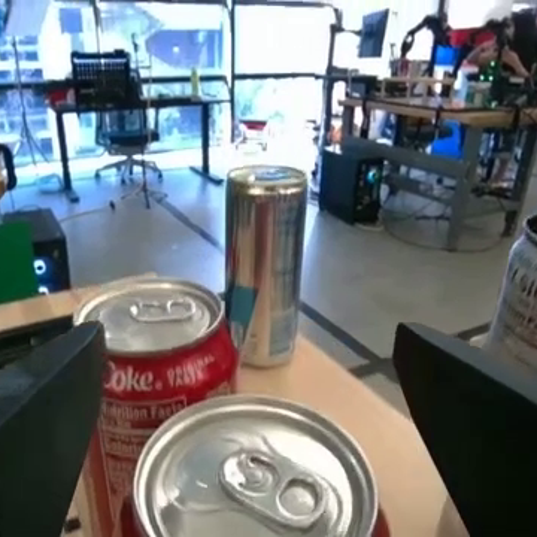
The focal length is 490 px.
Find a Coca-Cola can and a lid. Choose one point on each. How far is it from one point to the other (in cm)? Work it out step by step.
Coca-Cola can: pixel (170, 351), depth: about 15.9 cm
Lid: pixel (254, 470), depth: about 11.3 cm
Gap across the image: about 3.1 cm
Depth gap = 15.9 - 11.3 = 4.6 cm
Distance = sqrt(gap across the image^2 + depth gap^2) = sqrt(3.1^2 + 4.6^2) = 5.5 cm
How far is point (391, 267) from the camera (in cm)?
286.1
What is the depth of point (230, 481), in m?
0.110
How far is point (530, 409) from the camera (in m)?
0.068
